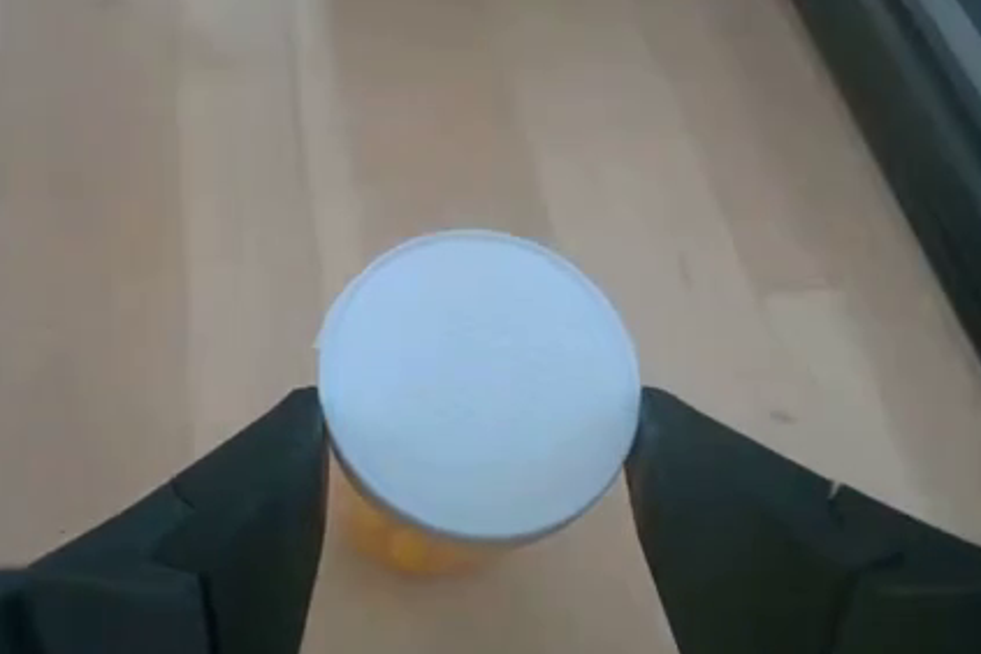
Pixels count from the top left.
Let's figure out how wide the upright orange bottle is. (Unit: millimeters) Leave out the unit.
=> 45
Need depth of the upright orange bottle from the camera. (Unit: millimeters) Leave out the unit.
=> 104
